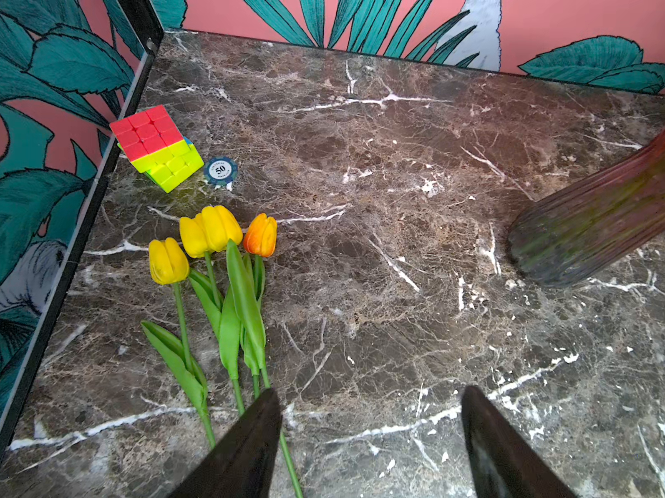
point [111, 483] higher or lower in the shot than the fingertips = lower
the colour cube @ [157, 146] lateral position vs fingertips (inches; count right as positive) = -8.7
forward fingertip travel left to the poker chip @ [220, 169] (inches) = 11.6
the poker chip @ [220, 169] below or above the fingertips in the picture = above
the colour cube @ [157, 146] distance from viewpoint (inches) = 11.6
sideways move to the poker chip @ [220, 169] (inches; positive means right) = -7.4
